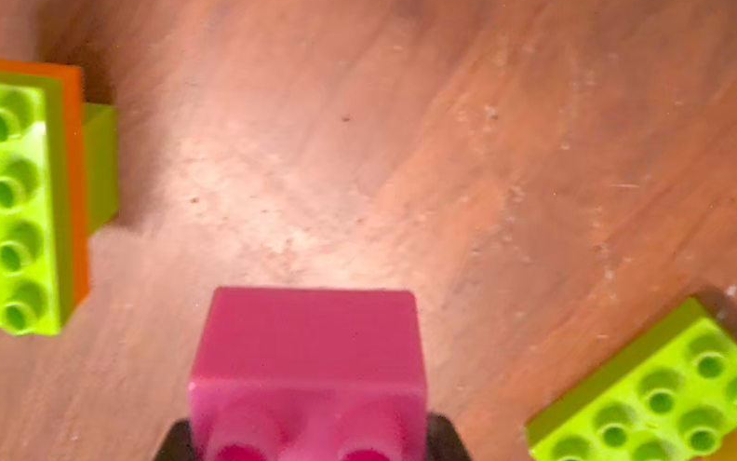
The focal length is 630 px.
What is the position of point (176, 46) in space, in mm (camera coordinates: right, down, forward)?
(-54, -48, 165)

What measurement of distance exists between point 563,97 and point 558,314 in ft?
0.203

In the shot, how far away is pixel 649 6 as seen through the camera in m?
0.154

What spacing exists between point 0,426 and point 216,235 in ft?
0.378

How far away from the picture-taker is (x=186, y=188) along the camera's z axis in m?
0.185

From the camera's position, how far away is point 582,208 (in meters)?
0.180

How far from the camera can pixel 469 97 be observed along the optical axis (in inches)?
6.59

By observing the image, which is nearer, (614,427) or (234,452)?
(234,452)

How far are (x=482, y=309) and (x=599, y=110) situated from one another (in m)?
0.064

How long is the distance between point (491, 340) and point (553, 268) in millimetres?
28

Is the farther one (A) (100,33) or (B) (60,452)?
(B) (60,452)

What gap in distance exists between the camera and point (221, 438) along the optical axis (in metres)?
0.082

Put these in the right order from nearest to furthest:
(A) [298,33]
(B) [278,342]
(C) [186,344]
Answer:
(B) [278,342] < (A) [298,33] < (C) [186,344]

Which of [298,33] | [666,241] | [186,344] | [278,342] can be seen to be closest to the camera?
[278,342]

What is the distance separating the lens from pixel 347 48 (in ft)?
0.536

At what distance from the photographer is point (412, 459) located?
0.286ft

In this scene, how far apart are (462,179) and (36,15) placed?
12.8 centimetres

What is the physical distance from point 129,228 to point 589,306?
13.9cm

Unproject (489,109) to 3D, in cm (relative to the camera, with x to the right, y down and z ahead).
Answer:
(3.2, -3.1, 16.9)

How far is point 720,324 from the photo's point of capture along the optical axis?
0.633 ft

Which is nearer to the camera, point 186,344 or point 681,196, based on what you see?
point 681,196

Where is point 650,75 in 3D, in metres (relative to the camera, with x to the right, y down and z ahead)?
(0.072, -0.038, 0.162)

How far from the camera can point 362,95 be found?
0.554ft
